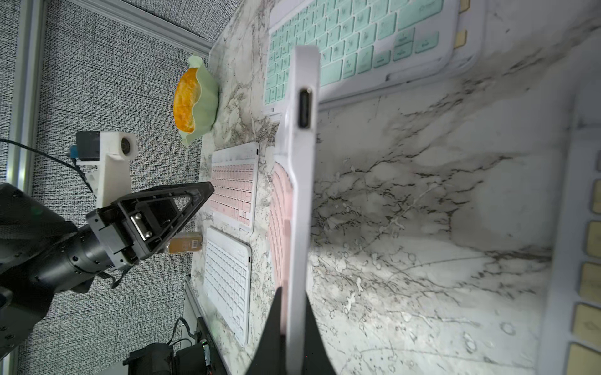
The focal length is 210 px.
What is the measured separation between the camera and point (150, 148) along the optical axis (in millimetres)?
674

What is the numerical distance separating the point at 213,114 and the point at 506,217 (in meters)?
0.583

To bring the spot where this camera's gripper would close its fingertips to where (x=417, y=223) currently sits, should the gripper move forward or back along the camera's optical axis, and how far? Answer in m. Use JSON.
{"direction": "forward", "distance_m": 0.057}

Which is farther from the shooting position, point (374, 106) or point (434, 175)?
point (374, 106)

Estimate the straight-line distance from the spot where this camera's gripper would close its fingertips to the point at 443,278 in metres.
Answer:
0.107

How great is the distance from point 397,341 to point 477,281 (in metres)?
0.073

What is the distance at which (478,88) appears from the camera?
0.424 ft

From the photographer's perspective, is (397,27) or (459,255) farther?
(397,27)

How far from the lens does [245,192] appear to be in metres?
0.385

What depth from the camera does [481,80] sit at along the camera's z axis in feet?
0.421

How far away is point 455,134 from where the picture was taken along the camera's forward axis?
0.137 meters

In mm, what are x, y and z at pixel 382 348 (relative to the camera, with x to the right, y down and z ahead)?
(71, 123, 166)

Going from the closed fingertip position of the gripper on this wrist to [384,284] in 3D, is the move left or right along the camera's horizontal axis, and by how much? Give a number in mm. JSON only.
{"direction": "right", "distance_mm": 73}

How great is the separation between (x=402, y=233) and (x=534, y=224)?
0.223 feet

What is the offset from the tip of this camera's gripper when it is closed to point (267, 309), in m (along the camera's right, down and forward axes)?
(-0.038, 0.124, 0.214)

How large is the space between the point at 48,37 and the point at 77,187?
14.24 inches

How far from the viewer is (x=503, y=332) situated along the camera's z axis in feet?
0.374

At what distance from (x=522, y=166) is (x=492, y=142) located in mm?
18

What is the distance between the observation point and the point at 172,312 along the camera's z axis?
733 millimetres

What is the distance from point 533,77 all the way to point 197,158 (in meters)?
0.803

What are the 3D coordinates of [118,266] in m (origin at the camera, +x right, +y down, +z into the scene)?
(-0.174, 0.078, 0.209)

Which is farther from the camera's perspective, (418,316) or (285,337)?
(418,316)

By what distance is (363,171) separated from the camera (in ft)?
0.629

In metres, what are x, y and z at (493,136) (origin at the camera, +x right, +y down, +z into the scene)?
(0.117, -0.025, 0.122)

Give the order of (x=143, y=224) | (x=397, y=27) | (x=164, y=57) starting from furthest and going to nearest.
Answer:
(x=164, y=57), (x=143, y=224), (x=397, y=27)

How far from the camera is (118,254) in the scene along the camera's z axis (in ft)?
0.682

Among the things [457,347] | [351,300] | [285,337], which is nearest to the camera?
[285,337]
